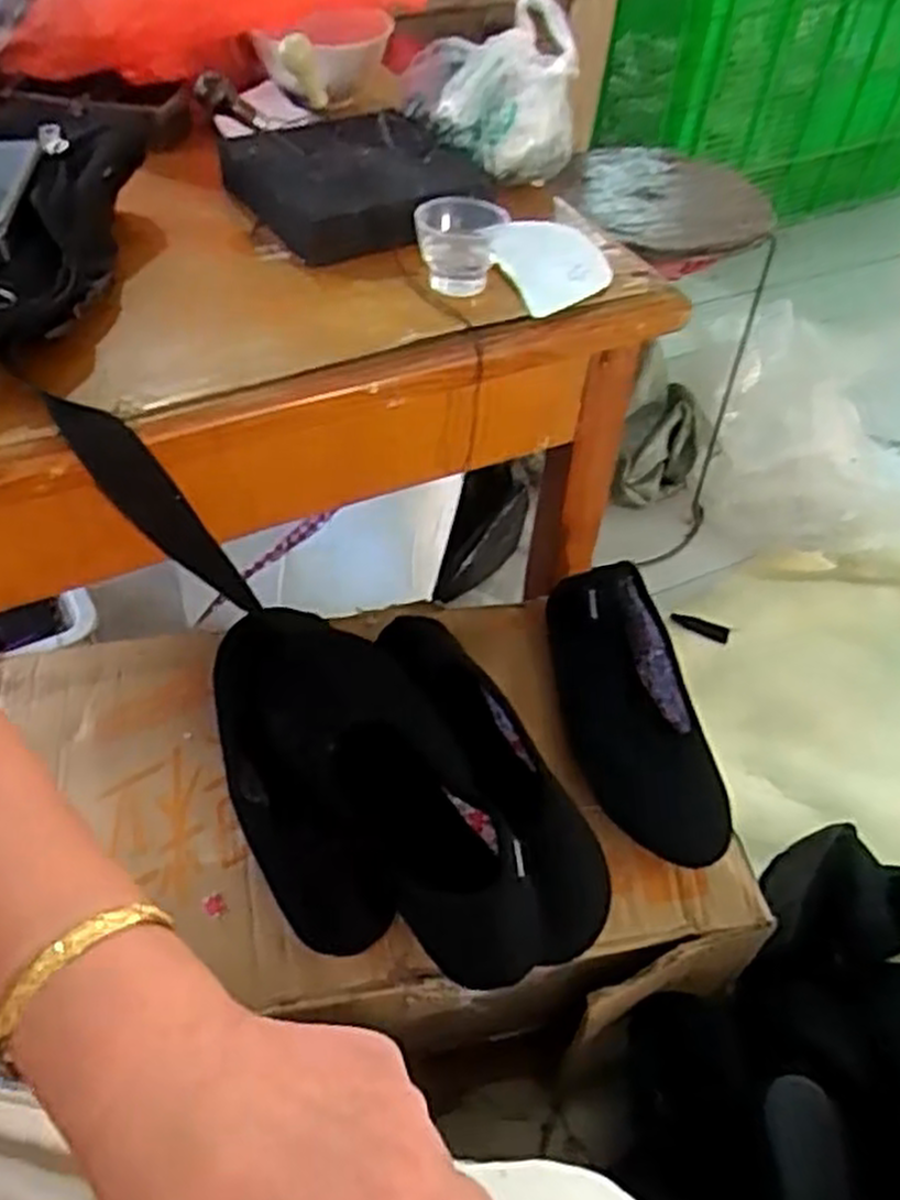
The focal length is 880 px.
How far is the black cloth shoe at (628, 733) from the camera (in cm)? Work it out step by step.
Edge pixels: (582, 573), (691, 869)
Physical size across the view ≈ 23.2 cm
Size in pixels = √((691 - 582)² + (869 - 573)²) = 315 px
Distance = focal length × physical size / size in pixels = 880 × 23.2 / 315 = 64.8 cm
